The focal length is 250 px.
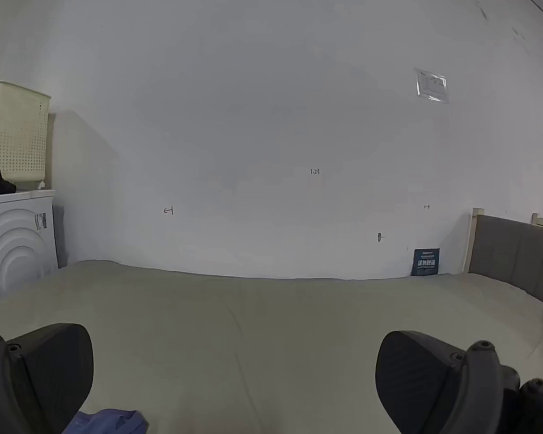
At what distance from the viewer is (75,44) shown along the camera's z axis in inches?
35.68

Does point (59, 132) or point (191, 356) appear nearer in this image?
point (191, 356)

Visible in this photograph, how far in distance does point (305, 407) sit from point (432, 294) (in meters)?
0.797

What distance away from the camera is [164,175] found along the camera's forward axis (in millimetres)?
1059

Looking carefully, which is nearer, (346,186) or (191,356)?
(191,356)

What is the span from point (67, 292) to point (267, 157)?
0.958m

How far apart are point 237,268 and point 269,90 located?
0.815 metres

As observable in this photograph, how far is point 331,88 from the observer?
1.056 metres

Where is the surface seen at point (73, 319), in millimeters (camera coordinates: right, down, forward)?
(-543, 298, 524)

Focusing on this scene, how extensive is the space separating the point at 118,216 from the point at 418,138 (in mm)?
1534

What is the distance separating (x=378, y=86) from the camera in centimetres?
107.0

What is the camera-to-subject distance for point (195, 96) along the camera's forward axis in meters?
1.016

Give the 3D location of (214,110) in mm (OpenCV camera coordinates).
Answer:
(-244, -472, 1032)

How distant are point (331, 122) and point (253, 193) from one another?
47.6 centimetres

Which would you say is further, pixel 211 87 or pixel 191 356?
pixel 211 87

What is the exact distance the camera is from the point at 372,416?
35.1 centimetres

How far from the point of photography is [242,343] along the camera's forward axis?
58.7cm

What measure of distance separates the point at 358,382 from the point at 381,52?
4.477 feet

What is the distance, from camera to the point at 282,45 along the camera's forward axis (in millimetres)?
1009

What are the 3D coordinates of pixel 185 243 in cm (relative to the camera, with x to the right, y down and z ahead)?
(-38.6, 12.2, 110.3)

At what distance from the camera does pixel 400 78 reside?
1071 mm
